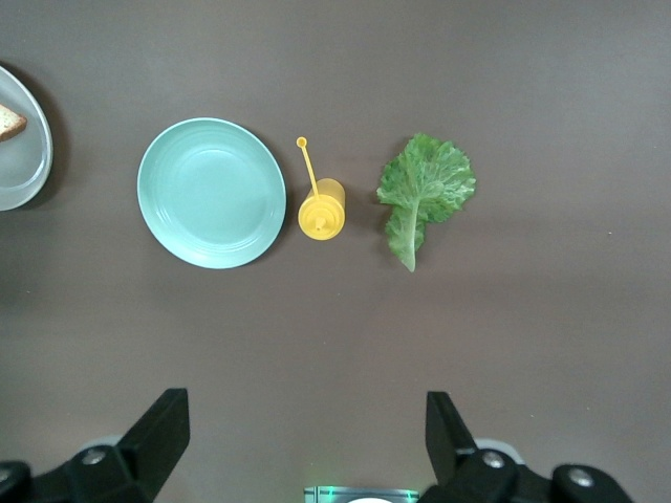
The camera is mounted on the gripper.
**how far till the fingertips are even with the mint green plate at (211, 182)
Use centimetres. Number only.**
40.1

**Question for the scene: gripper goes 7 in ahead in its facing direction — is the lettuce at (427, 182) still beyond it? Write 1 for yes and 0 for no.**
1

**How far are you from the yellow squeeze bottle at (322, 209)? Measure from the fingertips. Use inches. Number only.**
10.4

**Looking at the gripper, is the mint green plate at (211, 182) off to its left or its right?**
left

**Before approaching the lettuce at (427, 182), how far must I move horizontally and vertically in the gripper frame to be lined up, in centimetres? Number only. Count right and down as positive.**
[12.9, -10.8]

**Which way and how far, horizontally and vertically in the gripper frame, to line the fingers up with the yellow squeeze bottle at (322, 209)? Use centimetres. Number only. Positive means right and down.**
[-0.2, -7.5]

